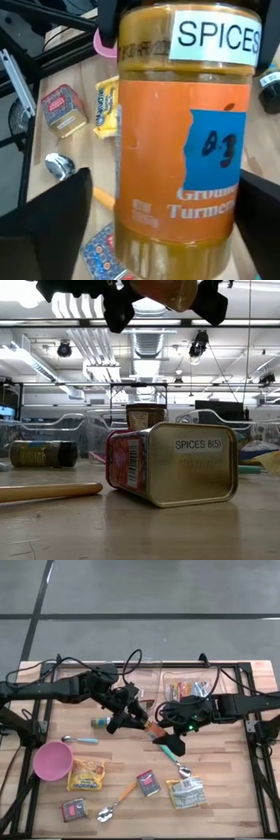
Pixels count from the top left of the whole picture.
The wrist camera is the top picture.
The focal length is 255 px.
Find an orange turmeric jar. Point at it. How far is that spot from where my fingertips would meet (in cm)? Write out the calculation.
Where the fingertips would meet: at (165, 181), depth ≈ 10.9 cm
Orange turmeric jar: at (184, 140), depth ≈ 7.3 cm
Forward = object depth - fingertip depth = 7.3 - 10.9 = -3.6 cm
Right of the fingertips ≈ 0.2 cm
Down from the fingertips ≈ -1.8 cm
Total distance = √(forward² + right² + down²) = √((-3.6)² + 0.2² + (-1.8)²) = 4.0 cm
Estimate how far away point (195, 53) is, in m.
0.07
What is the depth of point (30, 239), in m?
0.06
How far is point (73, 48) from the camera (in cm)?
61.0
